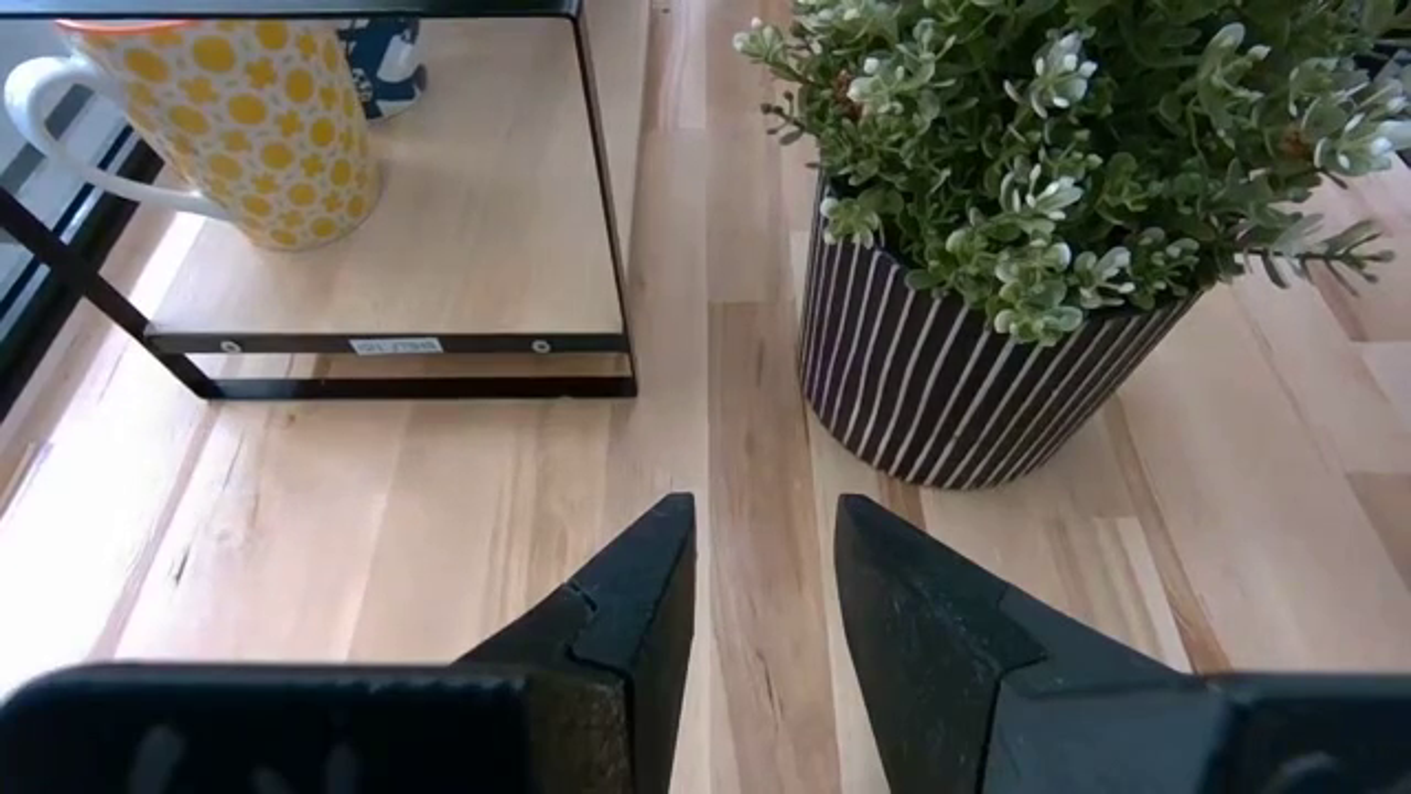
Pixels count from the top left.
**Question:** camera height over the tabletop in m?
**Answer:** 0.272 m.

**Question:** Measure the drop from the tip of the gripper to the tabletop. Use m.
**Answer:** 0.170 m.

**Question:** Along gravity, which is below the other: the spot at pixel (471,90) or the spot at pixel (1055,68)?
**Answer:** The spot at pixel (471,90).

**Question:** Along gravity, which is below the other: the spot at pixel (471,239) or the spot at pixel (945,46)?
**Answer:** The spot at pixel (471,239).

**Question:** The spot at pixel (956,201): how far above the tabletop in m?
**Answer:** 0.146 m.

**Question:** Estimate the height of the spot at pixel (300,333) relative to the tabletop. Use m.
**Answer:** 0.046 m.

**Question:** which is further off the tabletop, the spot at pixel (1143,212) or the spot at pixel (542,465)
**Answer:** The spot at pixel (1143,212).

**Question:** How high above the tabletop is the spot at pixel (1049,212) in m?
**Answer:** 0.159 m.

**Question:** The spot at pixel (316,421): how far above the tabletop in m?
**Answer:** 0.000 m.

